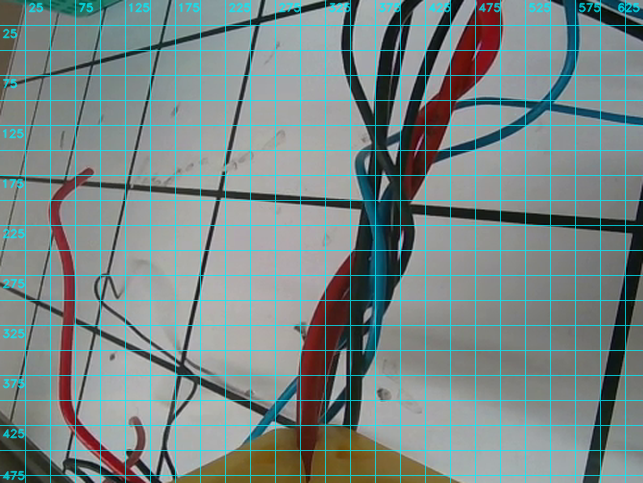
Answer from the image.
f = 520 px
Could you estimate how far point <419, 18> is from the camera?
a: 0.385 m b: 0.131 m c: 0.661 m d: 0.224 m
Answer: d
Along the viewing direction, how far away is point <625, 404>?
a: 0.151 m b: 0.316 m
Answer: a
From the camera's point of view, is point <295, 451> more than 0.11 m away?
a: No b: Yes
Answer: a
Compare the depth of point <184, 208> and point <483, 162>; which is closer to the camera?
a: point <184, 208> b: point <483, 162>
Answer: b
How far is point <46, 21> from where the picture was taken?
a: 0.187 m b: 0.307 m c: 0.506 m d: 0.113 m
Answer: c
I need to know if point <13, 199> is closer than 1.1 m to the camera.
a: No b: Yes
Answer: b
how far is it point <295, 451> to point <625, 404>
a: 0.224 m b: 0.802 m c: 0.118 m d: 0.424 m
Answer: c
